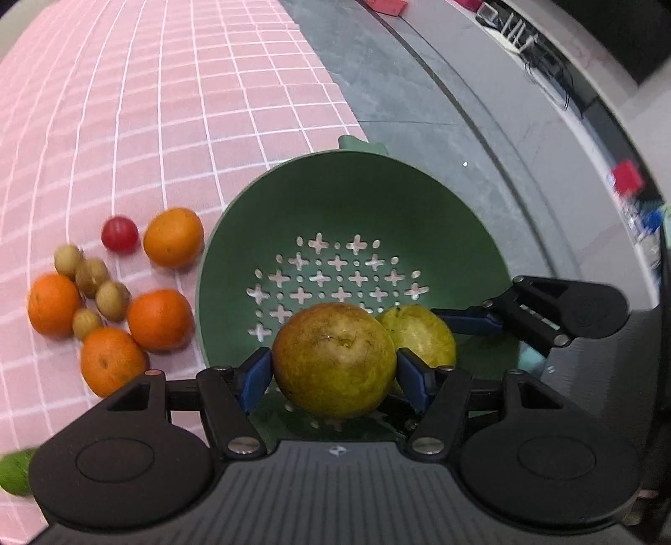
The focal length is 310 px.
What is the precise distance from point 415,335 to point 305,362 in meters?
0.080

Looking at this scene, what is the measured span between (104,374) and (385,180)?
0.222 meters

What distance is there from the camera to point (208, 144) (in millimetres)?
253

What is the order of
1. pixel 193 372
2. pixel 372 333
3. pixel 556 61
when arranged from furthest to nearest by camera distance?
pixel 556 61
pixel 193 372
pixel 372 333

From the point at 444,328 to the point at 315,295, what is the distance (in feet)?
0.316

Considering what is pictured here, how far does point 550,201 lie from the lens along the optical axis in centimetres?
109.2

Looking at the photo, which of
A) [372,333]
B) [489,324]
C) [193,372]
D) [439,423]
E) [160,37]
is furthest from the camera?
[160,37]

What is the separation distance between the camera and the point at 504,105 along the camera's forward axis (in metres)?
1.135

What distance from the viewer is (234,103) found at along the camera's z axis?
0.278 m

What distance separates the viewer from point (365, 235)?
248 mm

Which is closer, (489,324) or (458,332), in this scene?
(489,324)

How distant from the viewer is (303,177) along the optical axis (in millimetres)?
185

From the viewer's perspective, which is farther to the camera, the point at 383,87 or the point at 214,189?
the point at 383,87

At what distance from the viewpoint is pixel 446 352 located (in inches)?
6.75

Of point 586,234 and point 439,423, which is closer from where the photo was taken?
point 439,423

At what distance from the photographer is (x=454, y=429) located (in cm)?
6.5

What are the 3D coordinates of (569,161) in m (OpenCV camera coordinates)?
(0.944, -0.476, 0.939)

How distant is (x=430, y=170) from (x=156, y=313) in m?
0.946

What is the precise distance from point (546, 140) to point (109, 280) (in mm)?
1461

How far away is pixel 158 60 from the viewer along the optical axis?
0.900 feet

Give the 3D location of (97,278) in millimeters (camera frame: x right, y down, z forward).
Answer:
(-166, 1, 170)

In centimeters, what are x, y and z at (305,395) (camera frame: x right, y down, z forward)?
(-1.2, 4.7, 11.8)

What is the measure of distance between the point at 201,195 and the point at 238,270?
101 millimetres
